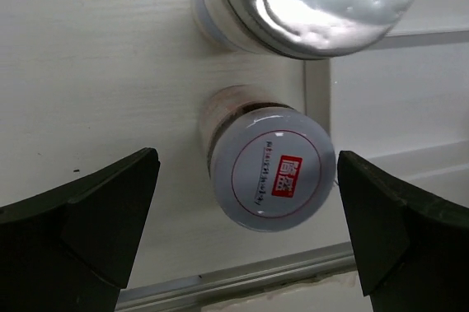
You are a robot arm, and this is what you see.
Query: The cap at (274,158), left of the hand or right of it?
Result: Pretty sure it's right.
